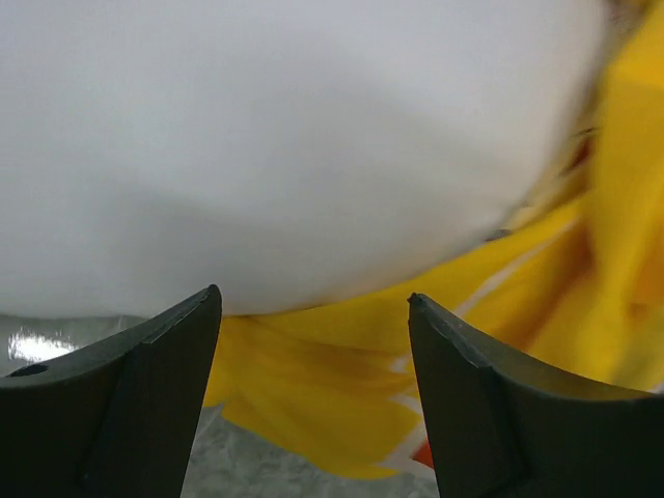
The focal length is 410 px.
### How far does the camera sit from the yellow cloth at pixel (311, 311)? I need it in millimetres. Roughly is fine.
192

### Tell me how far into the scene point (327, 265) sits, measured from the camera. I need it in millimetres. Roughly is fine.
190

